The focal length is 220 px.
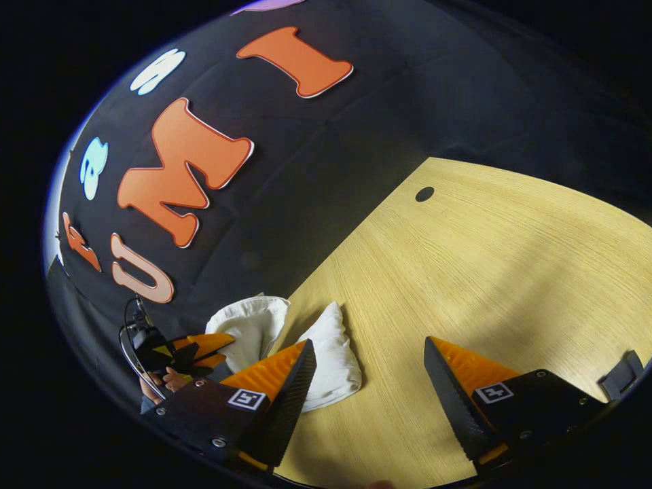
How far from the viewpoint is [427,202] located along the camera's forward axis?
440mm

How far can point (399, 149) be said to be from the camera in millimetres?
518

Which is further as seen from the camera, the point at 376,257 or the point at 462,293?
the point at 376,257

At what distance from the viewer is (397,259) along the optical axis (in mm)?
410

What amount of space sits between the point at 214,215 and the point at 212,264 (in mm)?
172

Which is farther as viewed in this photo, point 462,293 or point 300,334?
point 300,334

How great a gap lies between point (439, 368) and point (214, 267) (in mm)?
634

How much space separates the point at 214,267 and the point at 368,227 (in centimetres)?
46.9

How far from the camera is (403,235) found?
0.44m

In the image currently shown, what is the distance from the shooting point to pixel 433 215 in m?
0.40

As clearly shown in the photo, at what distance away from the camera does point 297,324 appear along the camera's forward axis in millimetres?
570

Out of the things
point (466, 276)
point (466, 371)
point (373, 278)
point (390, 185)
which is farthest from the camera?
point (390, 185)

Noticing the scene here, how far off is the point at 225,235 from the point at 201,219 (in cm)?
8.6

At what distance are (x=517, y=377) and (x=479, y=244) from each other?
0.28m

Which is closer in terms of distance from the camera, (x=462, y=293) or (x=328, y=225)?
(x=462, y=293)

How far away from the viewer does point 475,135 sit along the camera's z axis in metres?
0.44

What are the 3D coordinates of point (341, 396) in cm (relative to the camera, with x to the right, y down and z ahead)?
(1.3, 28.9, 27.9)

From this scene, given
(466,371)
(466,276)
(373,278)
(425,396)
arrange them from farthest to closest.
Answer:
(373,278) → (466,276) → (425,396) → (466,371)

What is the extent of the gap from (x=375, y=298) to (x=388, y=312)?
0.176ft

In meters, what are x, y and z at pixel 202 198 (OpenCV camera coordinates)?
(-0.311, -0.128, 0.467)

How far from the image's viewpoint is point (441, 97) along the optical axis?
16.34 inches

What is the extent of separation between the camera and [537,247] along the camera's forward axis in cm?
18.3

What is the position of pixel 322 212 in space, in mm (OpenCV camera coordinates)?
(-11, -98, 577)
